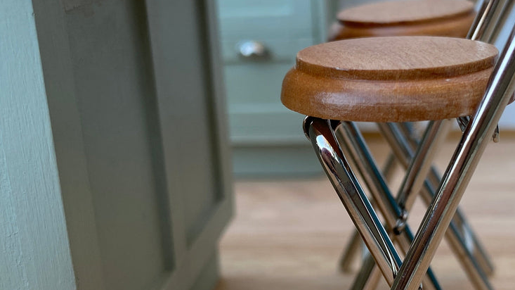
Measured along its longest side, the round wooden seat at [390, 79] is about 2.6 centimeters.
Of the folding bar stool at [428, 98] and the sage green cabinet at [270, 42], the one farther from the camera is the sage green cabinet.
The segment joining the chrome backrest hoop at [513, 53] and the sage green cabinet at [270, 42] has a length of 17.9 centimeters.
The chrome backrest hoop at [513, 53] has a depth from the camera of 13.8 centimeters.
